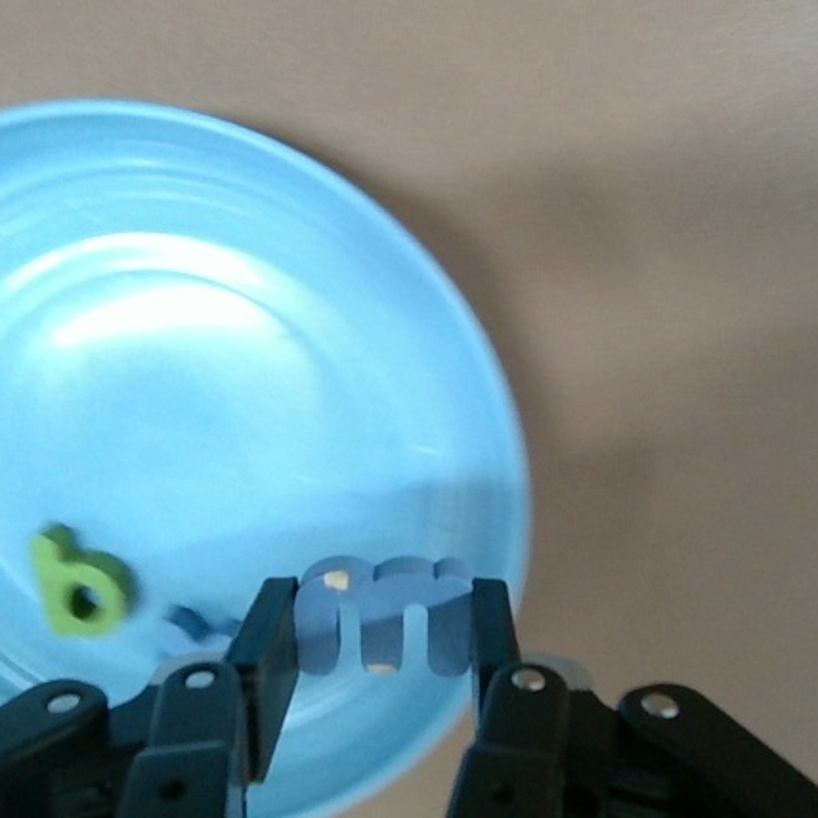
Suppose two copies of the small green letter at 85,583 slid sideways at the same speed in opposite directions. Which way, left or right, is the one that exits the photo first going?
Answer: left
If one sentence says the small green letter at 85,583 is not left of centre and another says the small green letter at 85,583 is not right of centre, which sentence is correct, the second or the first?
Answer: the second
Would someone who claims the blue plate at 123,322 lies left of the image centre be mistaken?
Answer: no
